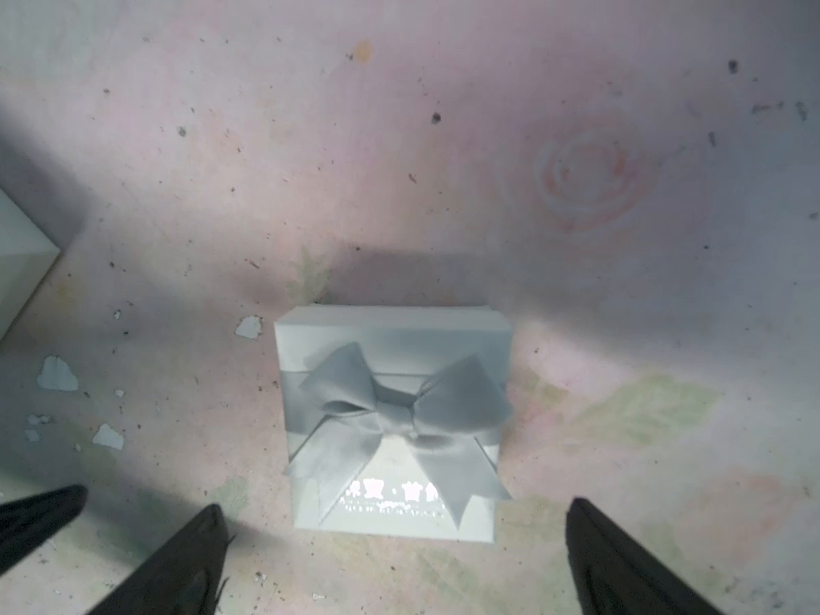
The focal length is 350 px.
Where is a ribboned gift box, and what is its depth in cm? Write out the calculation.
Location: (357, 355)
Opposite edges: (285, 421), (502, 425)
Size in the image = √((502 − 285)² + (425 − 421)²) = 217 px
True size ≈ 7.3 cm
Depth = focal length × true size ÷ size in the image = 350 × 7.3 ÷ 217 = 11.8 cm
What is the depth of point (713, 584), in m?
0.158
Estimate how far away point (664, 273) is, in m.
0.129
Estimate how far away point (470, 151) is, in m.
0.125
